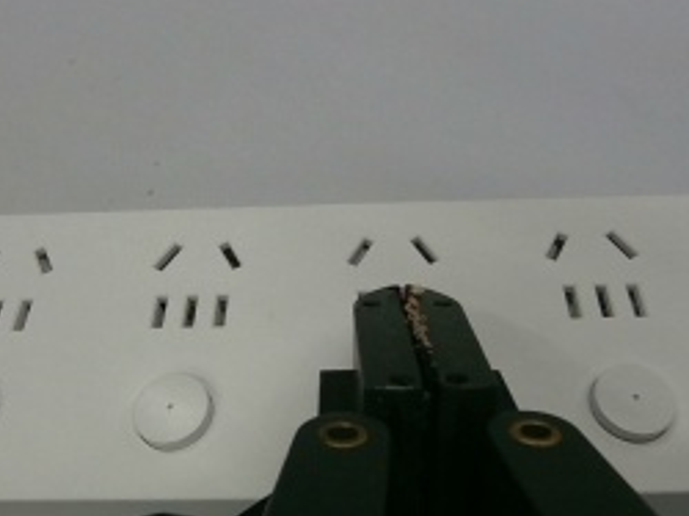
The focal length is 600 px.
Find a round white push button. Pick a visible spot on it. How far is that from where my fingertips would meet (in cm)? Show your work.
Where the fingertips would meet: at (399, 355), depth ≈ 11.2 cm
Round white push button: at (635, 407), depth ≈ 10.5 cm
Forward = object depth - fingertip depth = 10.5 - 11.2 = -0.7 cm
Right of the fingertips ≈ 4.1 cm
Down from the fingertips ≈ 0.9 cm
Total distance = √(forward² + right² + down²) = √((-0.7)² + 4.1² + 0.9²) = 4.3 cm
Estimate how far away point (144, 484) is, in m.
0.103
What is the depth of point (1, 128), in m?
0.203
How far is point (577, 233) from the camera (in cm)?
12.9
